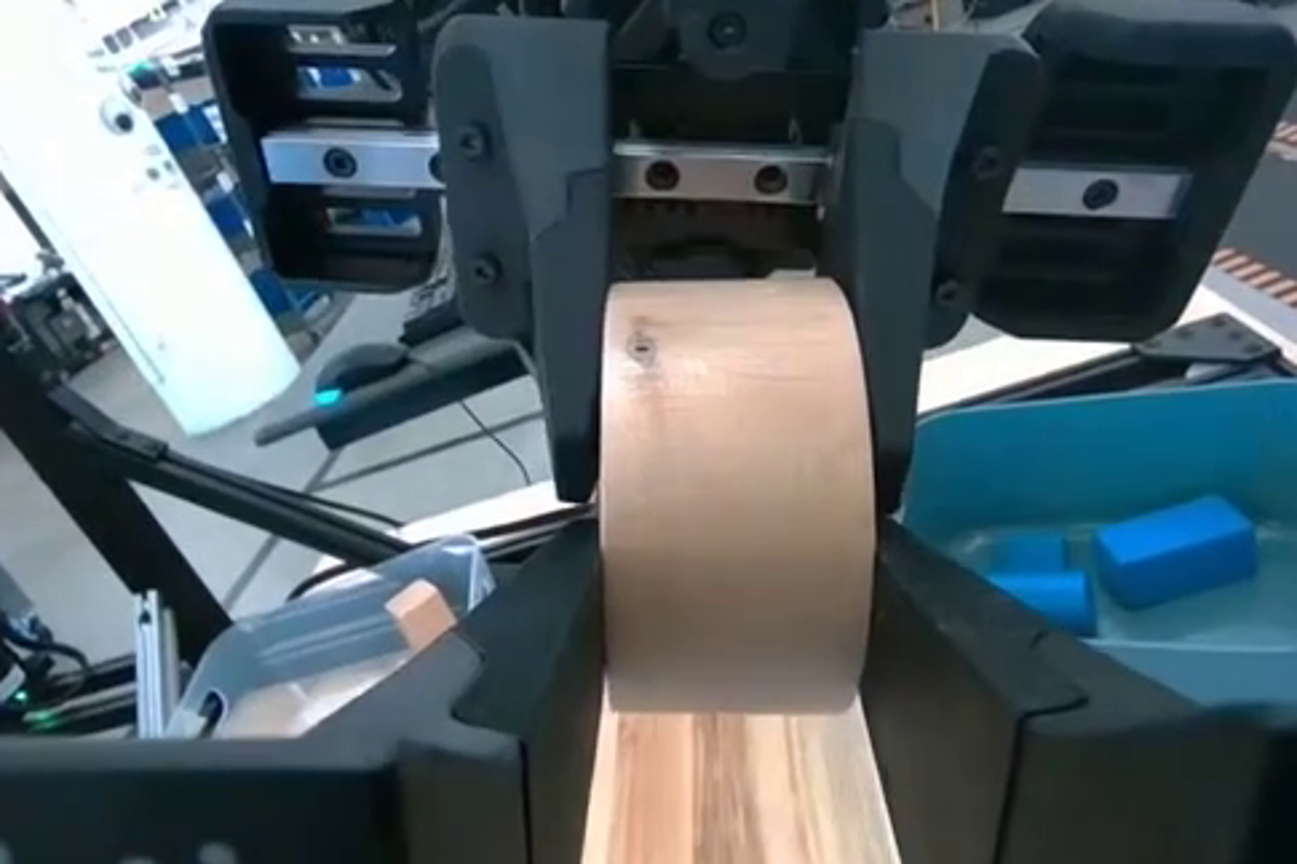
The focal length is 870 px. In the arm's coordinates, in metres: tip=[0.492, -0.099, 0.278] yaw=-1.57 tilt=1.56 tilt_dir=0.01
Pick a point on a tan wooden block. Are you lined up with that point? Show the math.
Tan wooden block: pixel (731, 485)
Where the gripper would land if it went straight down: (711, 561)
Gap right in the picture ~ 0.006 m
Gap up in the picture ~ -0.006 m, ignoring height (the point only appears above the landing spot because of the viewpoint)
Picture right, in the arm's axes = (cos(yaw), sin(yaw)) = (cos(-1.57), sin(-1.57)) = (0.001, -1.000)
Picture up, in the arm's axes = (-sin(yaw), cos(yaw)) = (1.000, 0.001)
Move = gap right * picture right + gap up * picture up = 0.006 * (0.001, -1.000) + (-0.006) * (1.000, 0.001) = (-0.006, -0.006) m
New position = tip + move = (0.492, -0.099) + (-0.006, -0.006) = (0.486, -0.105) m
Length of the move = sqrt((-0.006)**2 + (-0.006)**2) = 0.008 m
Lined up (within 0.02 m)? 0.008 < 0.02, so yes
